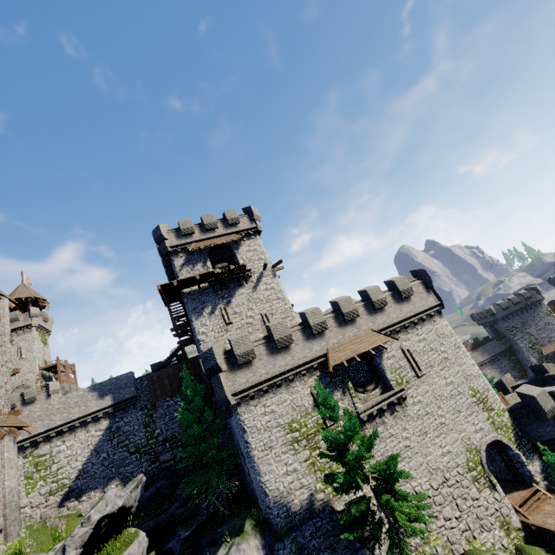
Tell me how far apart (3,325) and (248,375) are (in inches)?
676

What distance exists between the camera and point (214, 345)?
19141 mm

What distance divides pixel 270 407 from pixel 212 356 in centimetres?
522

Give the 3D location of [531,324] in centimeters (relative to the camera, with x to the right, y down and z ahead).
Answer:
(5487, 1022, 6003)

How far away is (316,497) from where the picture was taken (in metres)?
16.9

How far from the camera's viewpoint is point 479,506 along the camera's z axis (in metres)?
17.9

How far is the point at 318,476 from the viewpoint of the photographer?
57.0 ft

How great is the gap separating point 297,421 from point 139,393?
19.2 metres

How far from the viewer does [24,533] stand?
15.7m

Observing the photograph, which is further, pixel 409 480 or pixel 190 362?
pixel 190 362

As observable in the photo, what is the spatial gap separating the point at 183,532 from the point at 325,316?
1935 cm

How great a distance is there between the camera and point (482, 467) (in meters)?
19.4

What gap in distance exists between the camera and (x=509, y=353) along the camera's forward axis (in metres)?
61.3

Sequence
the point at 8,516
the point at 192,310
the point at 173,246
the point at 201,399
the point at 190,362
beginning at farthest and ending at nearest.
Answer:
the point at 190,362 > the point at 173,246 > the point at 192,310 > the point at 201,399 > the point at 8,516

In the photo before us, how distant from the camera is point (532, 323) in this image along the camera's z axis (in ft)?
197

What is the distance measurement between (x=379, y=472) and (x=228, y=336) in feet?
51.9

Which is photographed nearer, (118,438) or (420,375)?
(420,375)

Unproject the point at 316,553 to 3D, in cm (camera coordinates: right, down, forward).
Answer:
(215, 1503, 1510)

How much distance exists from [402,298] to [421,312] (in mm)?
2059

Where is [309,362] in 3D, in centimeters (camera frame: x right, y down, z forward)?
(231, 623, 2023)

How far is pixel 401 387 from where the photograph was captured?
20422 millimetres

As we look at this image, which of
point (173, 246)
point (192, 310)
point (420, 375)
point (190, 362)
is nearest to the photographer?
point (420, 375)

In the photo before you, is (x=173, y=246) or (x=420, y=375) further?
(x=173, y=246)
